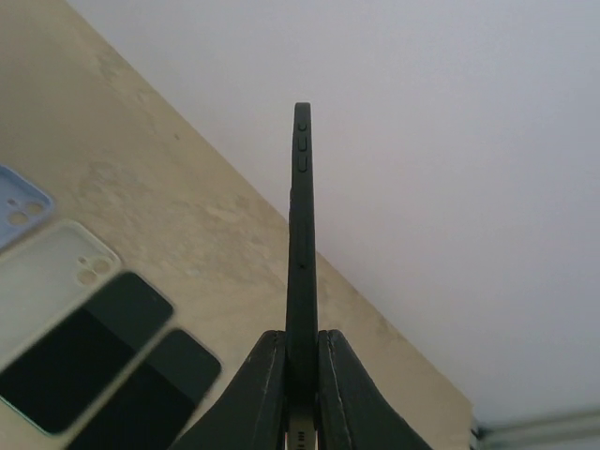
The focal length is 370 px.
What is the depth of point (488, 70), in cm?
37.6
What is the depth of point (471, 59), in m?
0.377
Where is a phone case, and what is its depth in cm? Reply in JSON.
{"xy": [49, 276], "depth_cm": 34.1}
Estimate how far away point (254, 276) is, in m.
0.489
